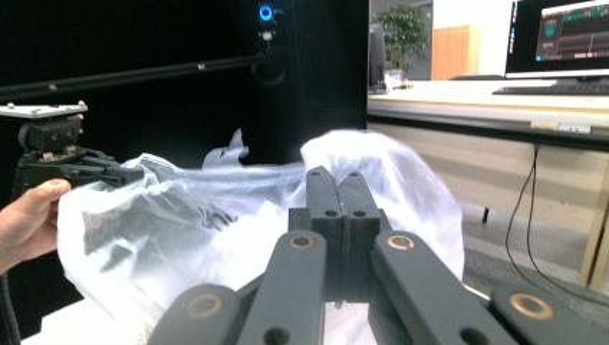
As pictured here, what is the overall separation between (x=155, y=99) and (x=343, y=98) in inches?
32.06

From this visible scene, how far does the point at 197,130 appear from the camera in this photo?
4.729ft

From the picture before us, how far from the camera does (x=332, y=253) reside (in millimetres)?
82

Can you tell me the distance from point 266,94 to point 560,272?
162.0 cm

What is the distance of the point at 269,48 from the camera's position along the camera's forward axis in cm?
153.4

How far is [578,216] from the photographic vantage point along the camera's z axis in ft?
4.108

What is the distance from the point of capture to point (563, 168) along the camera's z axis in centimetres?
122.8

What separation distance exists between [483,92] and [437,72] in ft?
7.803

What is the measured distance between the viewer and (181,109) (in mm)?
1376

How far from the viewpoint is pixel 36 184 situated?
13.17 inches

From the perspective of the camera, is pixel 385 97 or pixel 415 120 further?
pixel 385 97

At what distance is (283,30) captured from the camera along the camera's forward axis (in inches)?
57.90

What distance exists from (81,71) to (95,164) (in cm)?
101.3

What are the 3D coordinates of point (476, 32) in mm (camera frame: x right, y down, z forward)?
(1793, -1456, 3229)

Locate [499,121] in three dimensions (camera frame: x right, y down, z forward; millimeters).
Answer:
(680, -176, 1081)

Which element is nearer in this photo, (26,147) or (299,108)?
(26,147)

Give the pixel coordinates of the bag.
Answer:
[216, 222]

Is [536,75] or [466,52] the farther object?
[466,52]
